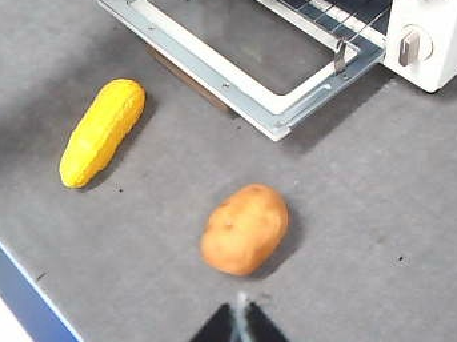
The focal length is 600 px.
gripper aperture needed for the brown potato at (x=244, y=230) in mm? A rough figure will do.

60

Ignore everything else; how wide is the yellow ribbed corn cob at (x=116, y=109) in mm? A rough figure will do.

44

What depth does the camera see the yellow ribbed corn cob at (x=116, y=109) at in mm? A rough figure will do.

600

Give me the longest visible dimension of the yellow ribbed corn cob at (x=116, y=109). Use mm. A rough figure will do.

128

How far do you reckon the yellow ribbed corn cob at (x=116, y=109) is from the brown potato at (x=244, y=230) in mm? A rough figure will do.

198

